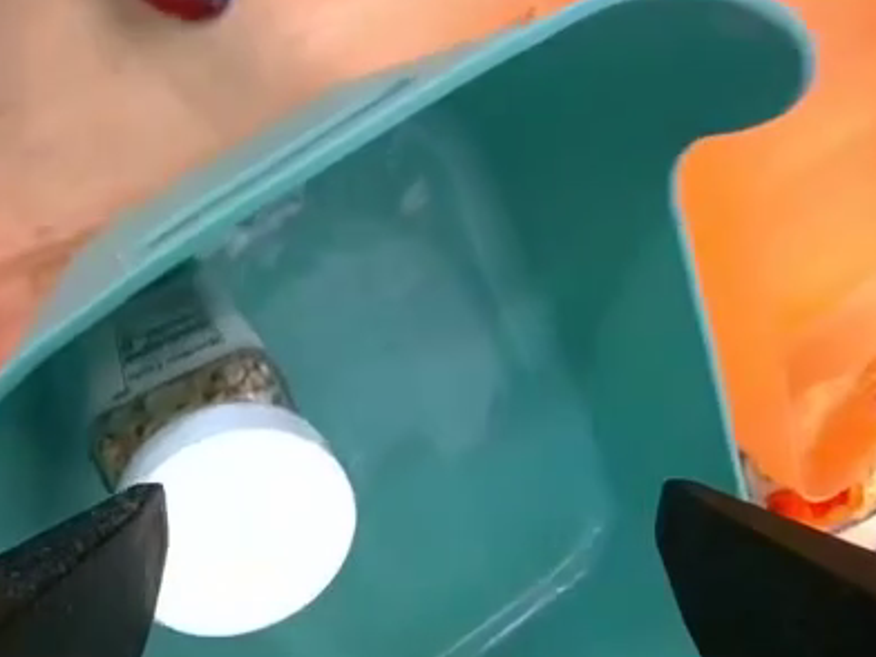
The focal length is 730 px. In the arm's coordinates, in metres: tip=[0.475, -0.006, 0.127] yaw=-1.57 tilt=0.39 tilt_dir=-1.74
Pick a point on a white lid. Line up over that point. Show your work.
White lid: pixel (231, 524)
Where the gripper would land: (296, 374)
Error right in the image: about -0.023 m
Error up in the image: about -0.013 m
Image right, in the arm's axes = (cos(yaw), sin(yaw)) = (cos(-1.57), sin(-1.57)) = (0.001, -1.000)
Image up, in the arm's axes = (-sin(yaw), cos(yaw)) = (1.000, 0.001)
Move = error right * image right + error up * image up = -0.023 * (0.001, -1.000) + (-0.013) * (1.000, 0.001) = (-0.013, 0.023) m
Goal = tip + move = (0.475, -0.006) + (-0.013, 0.023) = (0.462, 0.017) m
Distance to move = sqrt((-0.013)^2 + 0.023^2) = 0.026 m
Lined up to begin with (within 0.02 m)? 0.026 >= 0.02, so no
